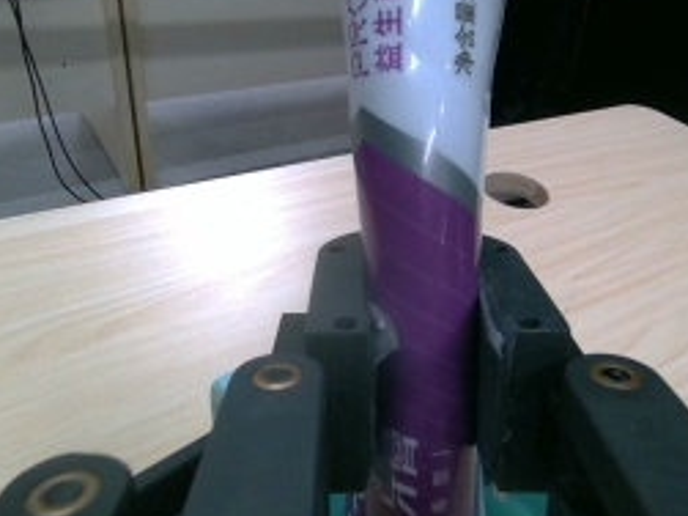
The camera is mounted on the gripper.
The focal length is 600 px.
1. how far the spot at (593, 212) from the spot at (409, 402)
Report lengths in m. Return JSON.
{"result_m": 0.367}
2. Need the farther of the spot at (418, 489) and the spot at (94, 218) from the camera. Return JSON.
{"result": "spot at (94, 218)"}
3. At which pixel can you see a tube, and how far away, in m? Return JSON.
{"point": [428, 256], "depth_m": 0.084}
